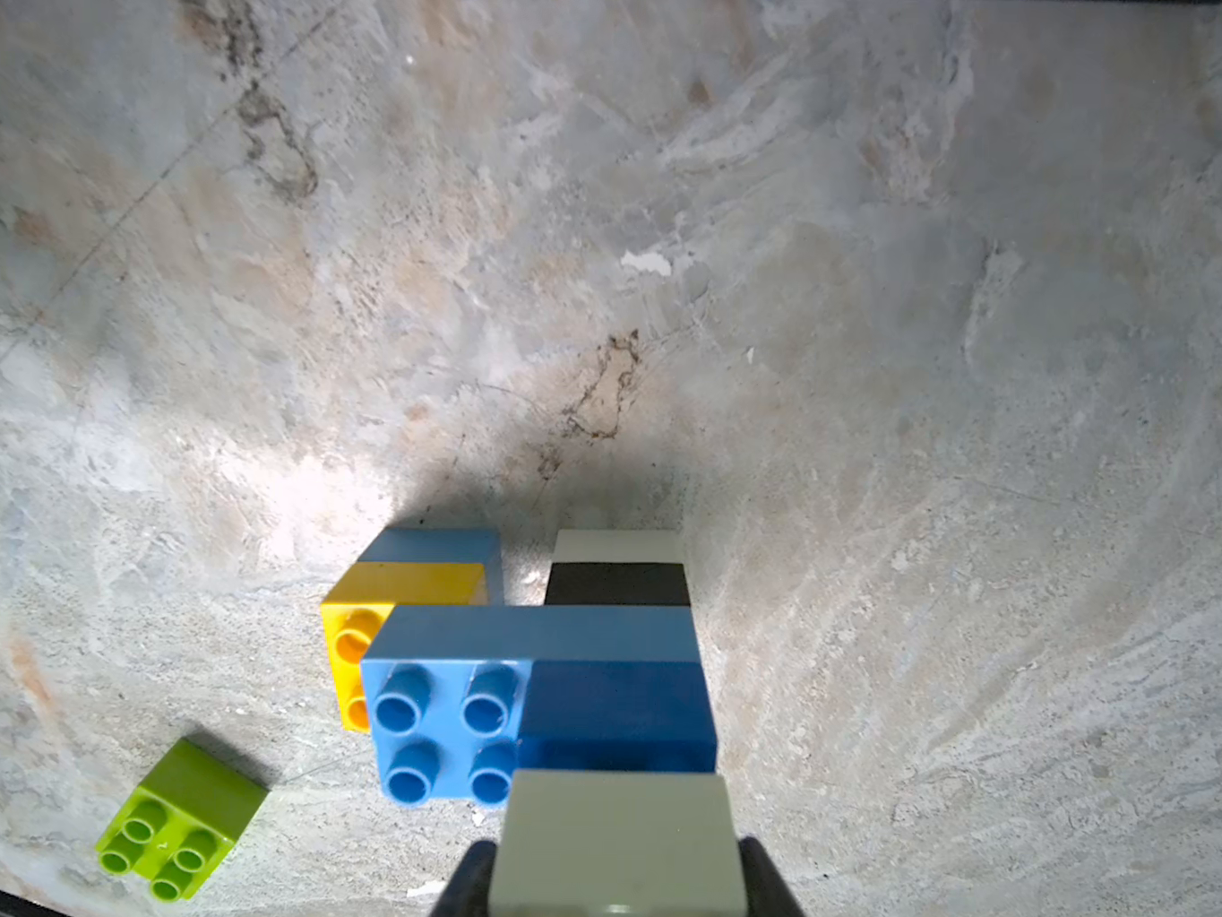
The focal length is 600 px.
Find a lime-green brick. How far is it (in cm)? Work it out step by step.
Location: (180, 824)
Opposite edges: (132, 794), (226, 856)
Apparent span = sqrt((226 - 132)**2 + (856 - 794)**2) = 113 px
Actual span ~ 3.2 cm
Depth = focal length * actual span / apparent span = 600 * 3.2 / 113 = 17.0 cm
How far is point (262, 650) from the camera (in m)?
0.182
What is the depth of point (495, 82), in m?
0.128
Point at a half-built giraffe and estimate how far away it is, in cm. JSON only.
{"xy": [529, 682], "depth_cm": 10.4}
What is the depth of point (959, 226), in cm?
14.2
